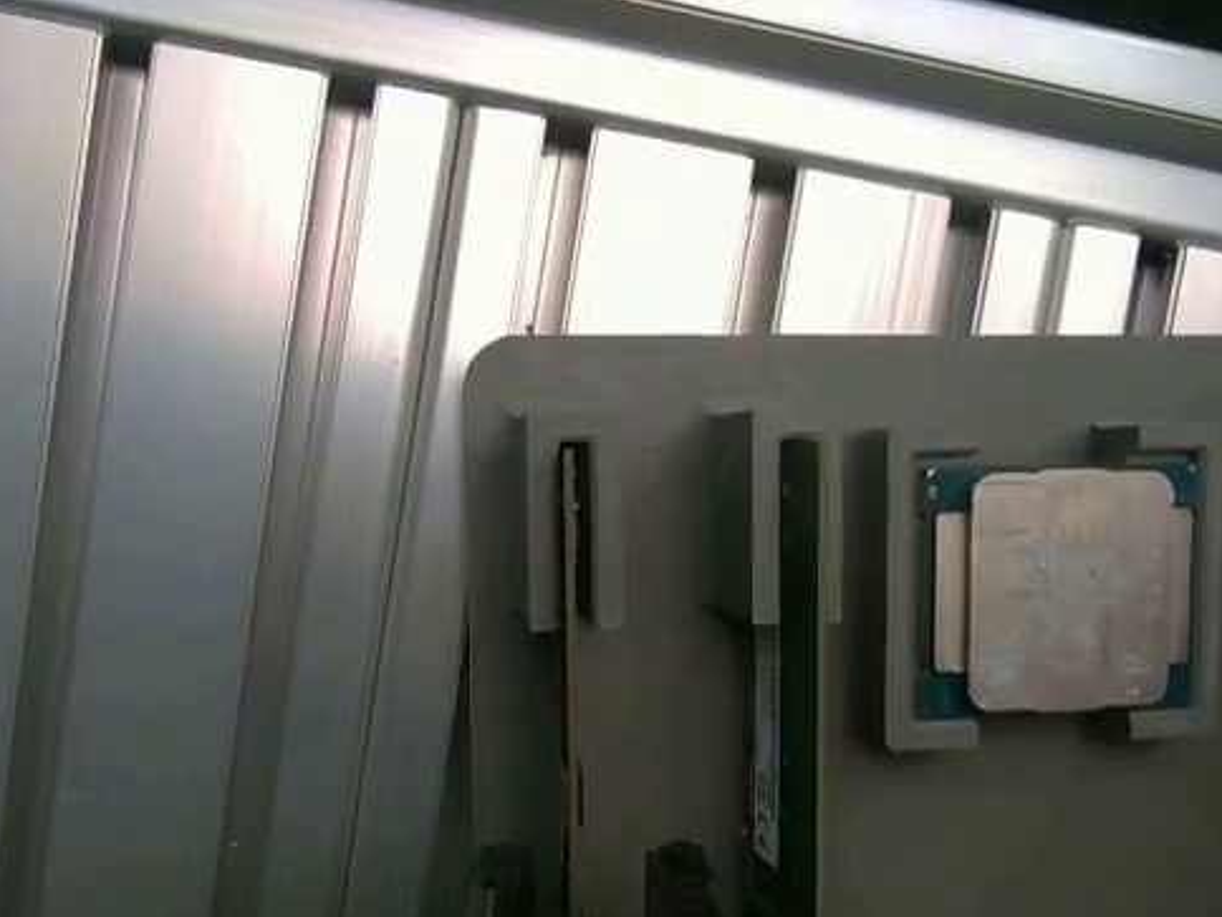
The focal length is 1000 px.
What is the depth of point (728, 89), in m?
0.188
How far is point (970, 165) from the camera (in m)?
0.193
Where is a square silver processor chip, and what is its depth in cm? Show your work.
Position in the image: (1076, 559)
Edge pixels: (1078, 471), (1078, 711)
Size in the image = 711 - 471 = 240 px
True size ≈ 4.3 cm
Distance = focal length · true size / size in the image = 1000 · 4.3 / 240 = 17.9 cm
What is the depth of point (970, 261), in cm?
19.5
